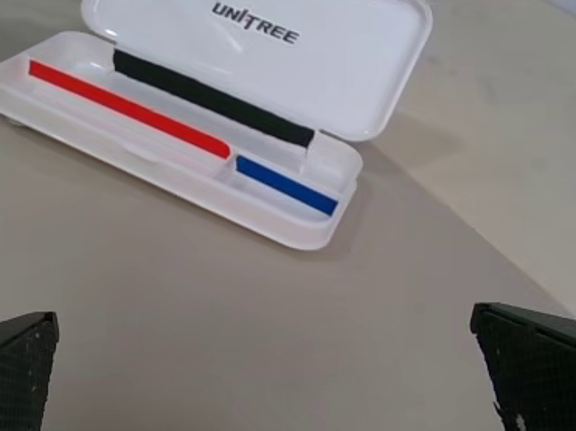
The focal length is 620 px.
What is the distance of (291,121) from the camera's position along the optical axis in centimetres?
33.5

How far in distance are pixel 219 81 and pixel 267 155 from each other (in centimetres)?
4.7

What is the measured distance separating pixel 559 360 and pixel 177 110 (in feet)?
0.92

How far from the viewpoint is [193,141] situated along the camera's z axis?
0.31m

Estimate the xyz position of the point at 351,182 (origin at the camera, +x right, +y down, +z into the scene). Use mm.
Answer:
(32, -17, 325)

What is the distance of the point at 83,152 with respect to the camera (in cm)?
30.8

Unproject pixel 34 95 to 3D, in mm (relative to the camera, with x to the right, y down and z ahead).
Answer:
(-125, -60, 298)

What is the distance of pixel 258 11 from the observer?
328 mm

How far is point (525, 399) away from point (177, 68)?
11.00 inches

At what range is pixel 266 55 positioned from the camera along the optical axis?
1.078ft

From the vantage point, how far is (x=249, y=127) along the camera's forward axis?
0.34 m

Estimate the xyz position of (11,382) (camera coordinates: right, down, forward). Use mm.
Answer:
(-37, 22, 76)

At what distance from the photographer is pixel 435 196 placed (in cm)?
38.4

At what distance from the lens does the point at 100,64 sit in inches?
13.67

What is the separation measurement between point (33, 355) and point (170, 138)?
23.3cm

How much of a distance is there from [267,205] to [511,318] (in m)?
0.20

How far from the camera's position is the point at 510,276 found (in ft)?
1.12

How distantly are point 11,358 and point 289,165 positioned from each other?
0.25 m
